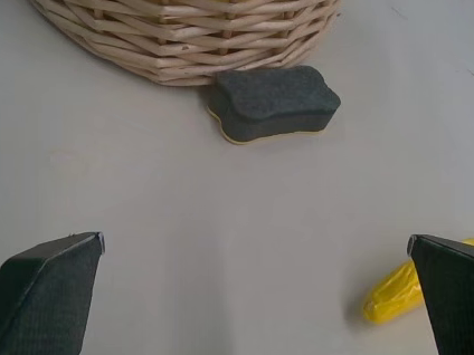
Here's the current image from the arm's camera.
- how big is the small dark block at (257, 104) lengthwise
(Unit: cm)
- 7 centimeters
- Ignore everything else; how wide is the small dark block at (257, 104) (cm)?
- 4 centimeters
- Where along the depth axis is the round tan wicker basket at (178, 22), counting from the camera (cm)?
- 20 centimeters
